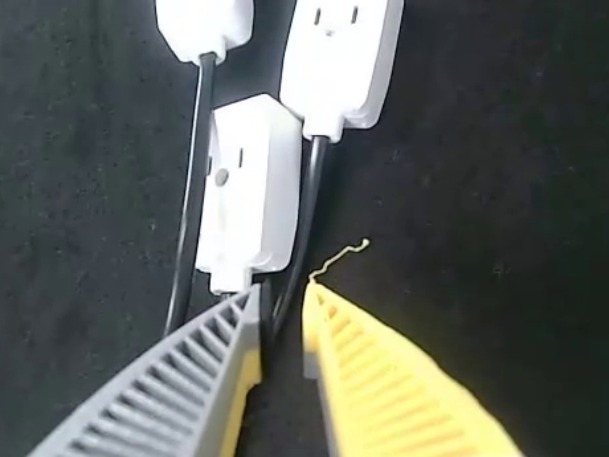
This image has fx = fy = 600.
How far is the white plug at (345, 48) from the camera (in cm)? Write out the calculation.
True span ≈ 3.2 cm
Edges: (289, 38), (393, 57)
Span in pixels = sqrt((393 - 289)^2 + (57 - 38)^2) = 106 px
Distance = focal length * true span / span in pixels = 600 * 3.2 / 106 = 18.1 cm
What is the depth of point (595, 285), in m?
0.15
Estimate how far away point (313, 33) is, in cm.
17.9
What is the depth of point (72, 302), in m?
0.20
